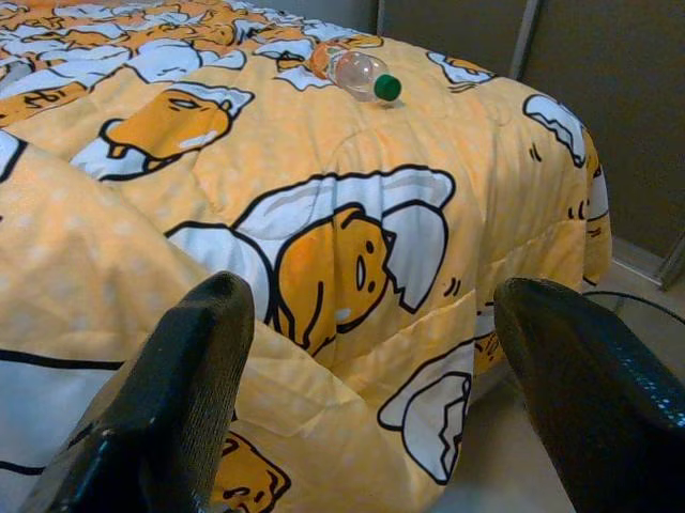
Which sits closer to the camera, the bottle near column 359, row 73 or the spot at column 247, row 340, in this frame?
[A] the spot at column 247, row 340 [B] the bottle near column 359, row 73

A

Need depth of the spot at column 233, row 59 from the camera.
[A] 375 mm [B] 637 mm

B

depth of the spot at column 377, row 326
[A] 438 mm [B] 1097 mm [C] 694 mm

A

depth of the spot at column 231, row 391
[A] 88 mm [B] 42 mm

A

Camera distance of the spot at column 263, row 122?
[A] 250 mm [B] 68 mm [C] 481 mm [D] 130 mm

C

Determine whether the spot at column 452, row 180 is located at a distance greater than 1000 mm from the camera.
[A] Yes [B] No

B

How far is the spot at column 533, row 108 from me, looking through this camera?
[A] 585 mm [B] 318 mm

A

